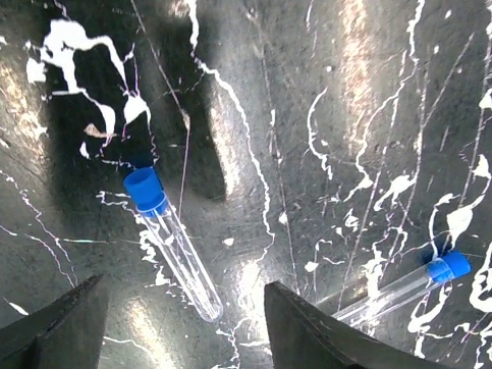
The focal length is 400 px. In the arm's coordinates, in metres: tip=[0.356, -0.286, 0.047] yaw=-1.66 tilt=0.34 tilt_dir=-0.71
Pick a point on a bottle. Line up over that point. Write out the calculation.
Bottle: pixel (143, 185)
Spot straight below the gripper: (173, 238)
Offset right in the image: about -0.013 m
Offset up in the image: about 0.033 m
Image right, in the arm's axes = (cos(yaw), sin(yaw)) = (cos(-1.66), sin(-1.66)) = (-0.089, -0.996)
Image up, in the arm's axes = (-sin(yaw), cos(yaw)) = (0.996, -0.089)
Move = offset right * image right + offset up * image up = -0.013 * (-0.089, -0.996) + 0.033 * (0.996, -0.089) = (0.034, 0.010) m
Goal = tip + move = (0.356, -0.286) + (0.034, 0.010) = (0.390, -0.276) m
Distance to move = sqrt(0.034^2 + 0.010^2) = 0.035 m
Lined up before moving (within 0.02 m)? 0.035 >= 0.02, so no
